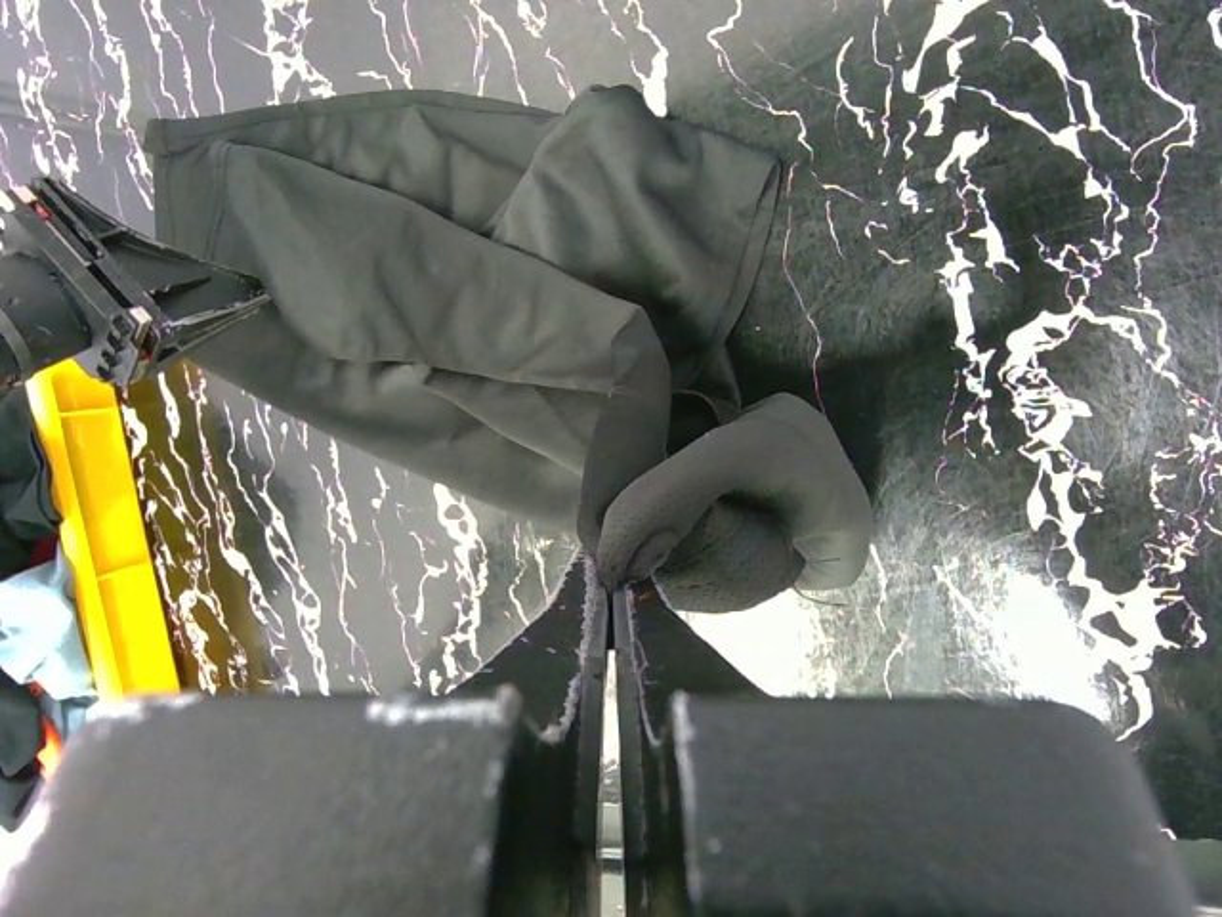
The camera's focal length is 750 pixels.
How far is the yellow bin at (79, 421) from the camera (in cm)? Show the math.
True size: about 6.0 cm
Edges: (62, 539), (142, 521)
Size in the image = sqrt((142 - 62)^2 + (539 - 521)^2) = 82 px
Depth = focal length * true size / size in the image = 750 * 6.0 / 82 = 54.9 cm
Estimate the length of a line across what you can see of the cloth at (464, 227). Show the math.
True size: about 21.1 cm
Edges: (361, 448), (521, 107)
Size in the image = sqrt((521 - 361)^2 + (448 - 107)^2) = 377 px
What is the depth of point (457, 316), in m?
0.385
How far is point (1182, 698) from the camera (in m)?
0.286
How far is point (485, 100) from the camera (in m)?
0.380
